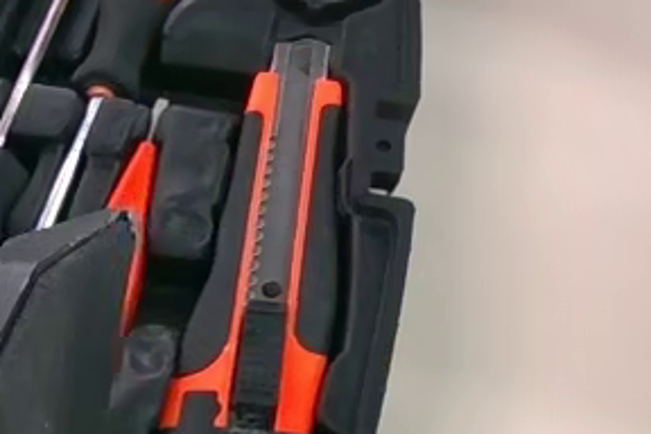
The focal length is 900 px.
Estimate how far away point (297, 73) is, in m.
0.287
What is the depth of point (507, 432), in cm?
24.6
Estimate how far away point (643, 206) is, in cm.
29.8
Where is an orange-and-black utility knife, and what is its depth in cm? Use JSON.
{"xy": [240, 408], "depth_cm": 22.3}
